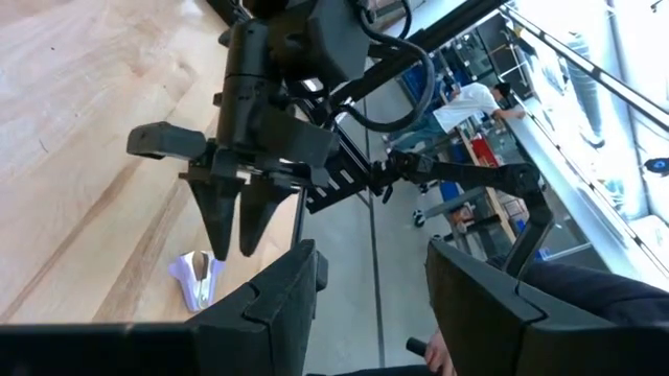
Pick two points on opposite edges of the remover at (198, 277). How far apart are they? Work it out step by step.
Real span ≈ 4.6 cm
Endpoints: (181, 287), (224, 265)
Apparent span = sqrt((224 - 181)^2 + (287 - 265)^2) = 48 px
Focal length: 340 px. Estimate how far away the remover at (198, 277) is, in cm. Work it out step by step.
Depth = focal length * real span / apparent span = 340 * 4.6 / 48 = 32.6 cm
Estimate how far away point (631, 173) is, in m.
4.355
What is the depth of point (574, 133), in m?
4.614
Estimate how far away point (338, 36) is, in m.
0.250
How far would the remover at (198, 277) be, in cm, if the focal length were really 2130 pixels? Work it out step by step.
Depth = focal length * real span / apparent span = 2130 * 4.6 / 48 = 204.1 cm
